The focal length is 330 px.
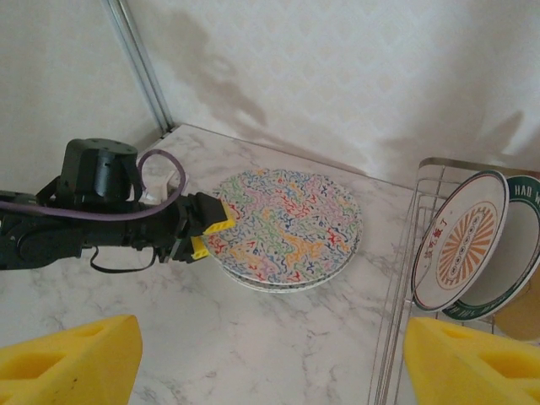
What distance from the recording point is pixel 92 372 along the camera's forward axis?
2.79 inches

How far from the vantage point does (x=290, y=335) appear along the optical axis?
440 millimetres

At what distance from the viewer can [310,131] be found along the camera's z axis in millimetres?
631

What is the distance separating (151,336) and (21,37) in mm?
564

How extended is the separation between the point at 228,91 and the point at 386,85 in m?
0.329

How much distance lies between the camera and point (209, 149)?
2.497 ft

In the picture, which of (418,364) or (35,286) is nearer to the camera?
(418,364)

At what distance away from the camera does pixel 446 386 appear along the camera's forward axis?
2.85 inches

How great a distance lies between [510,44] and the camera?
1.224 ft

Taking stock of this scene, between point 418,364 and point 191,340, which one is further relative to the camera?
point 191,340

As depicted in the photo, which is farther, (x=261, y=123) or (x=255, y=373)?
(x=261, y=123)

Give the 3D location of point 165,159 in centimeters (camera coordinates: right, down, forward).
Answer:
(-23.8, -10.6, 75.9)

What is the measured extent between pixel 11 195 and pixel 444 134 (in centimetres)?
54.0

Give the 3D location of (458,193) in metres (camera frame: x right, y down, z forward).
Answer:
(0.252, -0.016, 0.440)

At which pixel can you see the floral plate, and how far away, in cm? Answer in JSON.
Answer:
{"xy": [287, 221], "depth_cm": 55.5}

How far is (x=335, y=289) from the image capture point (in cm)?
47.8

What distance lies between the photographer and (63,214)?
318 millimetres

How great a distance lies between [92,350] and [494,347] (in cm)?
8.7
